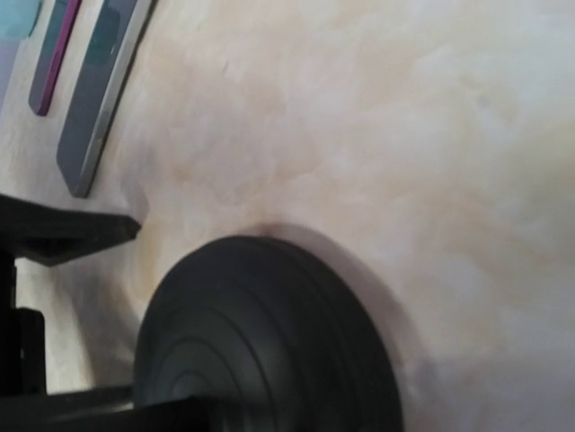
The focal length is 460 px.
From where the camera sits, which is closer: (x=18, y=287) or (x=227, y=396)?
(x=227, y=396)

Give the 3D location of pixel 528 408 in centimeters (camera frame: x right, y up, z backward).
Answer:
(5.0, -3.9, -8.2)

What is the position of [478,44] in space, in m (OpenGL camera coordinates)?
(0.046, 0.041, -0.100)

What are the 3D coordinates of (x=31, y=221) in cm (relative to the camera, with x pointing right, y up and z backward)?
(-11.1, -0.2, -18.8)

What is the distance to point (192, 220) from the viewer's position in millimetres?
178

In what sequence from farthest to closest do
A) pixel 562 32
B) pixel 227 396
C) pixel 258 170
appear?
pixel 258 170 > pixel 227 396 > pixel 562 32

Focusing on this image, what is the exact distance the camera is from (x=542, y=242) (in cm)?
8.6

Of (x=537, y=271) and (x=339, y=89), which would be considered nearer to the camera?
(x=537, y=271)

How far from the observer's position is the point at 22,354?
0.205m

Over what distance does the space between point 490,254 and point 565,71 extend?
0.042 m

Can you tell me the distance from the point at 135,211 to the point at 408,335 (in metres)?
0.154

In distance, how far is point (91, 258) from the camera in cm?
25.3

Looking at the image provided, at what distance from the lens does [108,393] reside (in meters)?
0.167

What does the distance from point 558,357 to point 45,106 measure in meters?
0.412

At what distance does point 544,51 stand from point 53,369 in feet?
1.068

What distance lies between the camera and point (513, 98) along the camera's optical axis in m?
0.093

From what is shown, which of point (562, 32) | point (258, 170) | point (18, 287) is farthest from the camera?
point (18, 287)

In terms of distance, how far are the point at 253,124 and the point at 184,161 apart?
45mm

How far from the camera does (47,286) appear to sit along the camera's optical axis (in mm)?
312

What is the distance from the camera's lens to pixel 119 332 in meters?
0.216

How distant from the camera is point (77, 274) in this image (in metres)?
0.266

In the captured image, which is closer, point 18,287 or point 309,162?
point 309,162

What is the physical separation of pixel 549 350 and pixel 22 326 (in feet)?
0.746
